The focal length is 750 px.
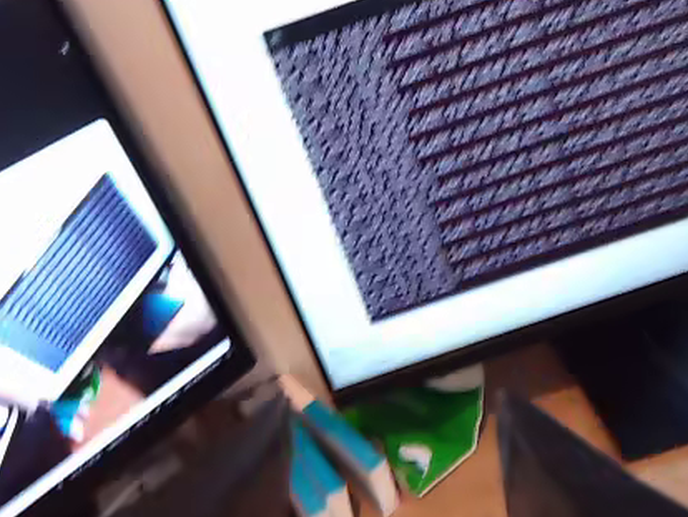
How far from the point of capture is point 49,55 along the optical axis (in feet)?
1.417

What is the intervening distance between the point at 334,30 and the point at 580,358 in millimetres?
368

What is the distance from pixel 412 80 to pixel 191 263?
20.3cm

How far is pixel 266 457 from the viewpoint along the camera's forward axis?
0.111 meters

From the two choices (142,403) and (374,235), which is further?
(142,403)

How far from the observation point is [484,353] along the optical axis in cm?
51.5

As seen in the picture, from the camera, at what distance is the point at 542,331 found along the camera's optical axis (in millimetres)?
511

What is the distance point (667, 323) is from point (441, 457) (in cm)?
22.6

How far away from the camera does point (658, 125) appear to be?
448 mm

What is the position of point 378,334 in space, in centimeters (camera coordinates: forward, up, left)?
(49.8, -5.1, -2.3)

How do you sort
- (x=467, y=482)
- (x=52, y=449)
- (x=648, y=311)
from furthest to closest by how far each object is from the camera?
(x=648, y=311)
(x=467, y=482)
(x=52, y=449)

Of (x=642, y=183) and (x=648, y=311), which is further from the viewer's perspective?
(x=648, y=311)

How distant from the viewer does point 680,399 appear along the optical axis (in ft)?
1.854

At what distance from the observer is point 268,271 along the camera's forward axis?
59.2 cm

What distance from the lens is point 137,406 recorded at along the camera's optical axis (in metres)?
0.519

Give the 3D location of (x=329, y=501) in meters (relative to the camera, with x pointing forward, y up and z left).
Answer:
(0.540, -0.174, 0.010)

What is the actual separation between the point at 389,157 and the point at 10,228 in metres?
0.220

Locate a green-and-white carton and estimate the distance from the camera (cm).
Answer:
[422,443], 60.2 cm
